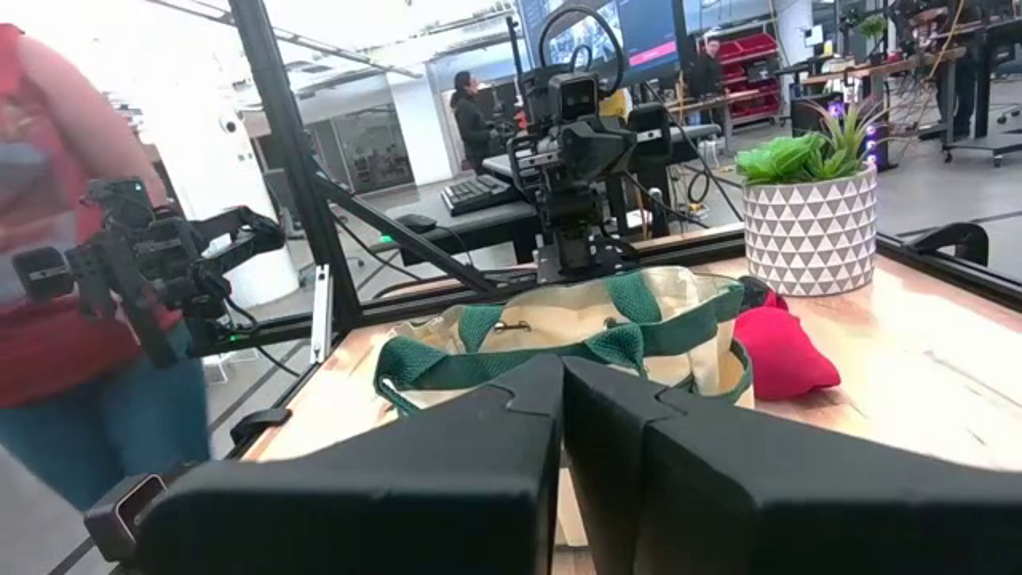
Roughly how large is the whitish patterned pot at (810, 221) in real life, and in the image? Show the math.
Real span ≈ 12.0 cm
Edge pixels: (810, 185), (814, 295)
Span in pixels = √((814 - 810)² + (295 - 185)²) = 110 px
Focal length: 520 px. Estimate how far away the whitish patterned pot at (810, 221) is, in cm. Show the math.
Depth = focal length × real span / span in pixels = 520 × 12.0 / 110 = 56.7 cm
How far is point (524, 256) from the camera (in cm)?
113.9
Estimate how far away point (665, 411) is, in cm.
6.7
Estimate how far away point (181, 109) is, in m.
3.65
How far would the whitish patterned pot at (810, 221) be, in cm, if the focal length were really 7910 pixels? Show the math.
Depth = focal length × real span / span in pixels = 7910 × 12.0 / 110 = 862.9 cm
